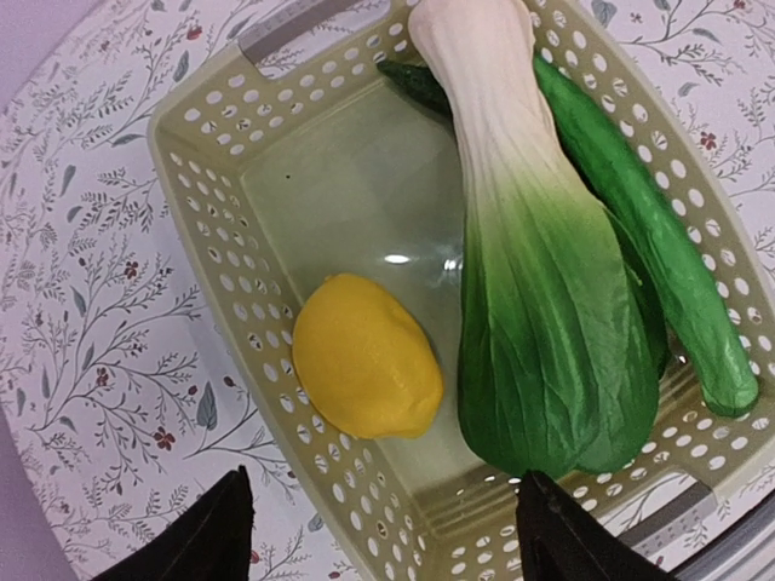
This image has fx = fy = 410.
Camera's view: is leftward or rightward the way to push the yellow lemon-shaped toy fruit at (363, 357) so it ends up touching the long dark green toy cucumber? rightward
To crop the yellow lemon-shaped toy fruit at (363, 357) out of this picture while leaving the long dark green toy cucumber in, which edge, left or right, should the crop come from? left
